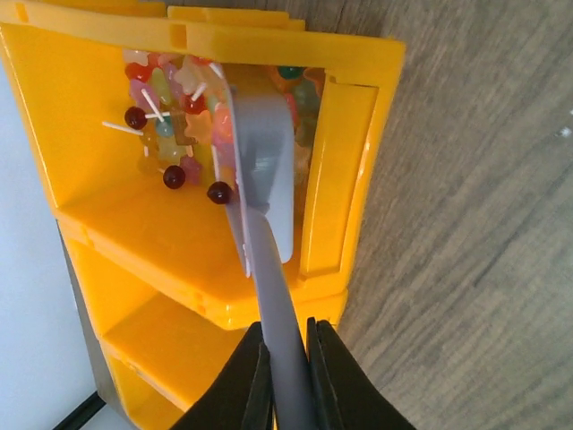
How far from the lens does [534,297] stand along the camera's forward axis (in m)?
0.164

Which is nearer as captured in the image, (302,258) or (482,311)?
(302,258)

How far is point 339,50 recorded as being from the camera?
119 mm

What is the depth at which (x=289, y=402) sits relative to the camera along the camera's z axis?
2.68 inches

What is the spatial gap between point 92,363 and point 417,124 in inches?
28.67

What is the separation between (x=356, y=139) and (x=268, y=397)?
10.1 cm

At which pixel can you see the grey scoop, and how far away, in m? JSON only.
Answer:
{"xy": [260, 152], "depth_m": 0.129}

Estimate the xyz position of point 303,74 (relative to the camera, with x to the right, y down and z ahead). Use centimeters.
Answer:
(0.9, -6.6, 16.3)

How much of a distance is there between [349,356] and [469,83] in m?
0.122

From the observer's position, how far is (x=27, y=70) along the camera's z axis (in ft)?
0.584

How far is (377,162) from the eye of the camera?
0.572 feet

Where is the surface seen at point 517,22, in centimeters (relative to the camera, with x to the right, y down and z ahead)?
(8.3, -6.8, 12.3)

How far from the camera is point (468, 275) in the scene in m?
0.176

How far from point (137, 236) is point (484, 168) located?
0.586 feet

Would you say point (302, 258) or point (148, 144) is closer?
point (302, 258)

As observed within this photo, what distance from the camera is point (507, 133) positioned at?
140mm

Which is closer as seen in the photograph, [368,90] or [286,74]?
[368,90]

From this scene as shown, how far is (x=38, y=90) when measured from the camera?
7.27 inches
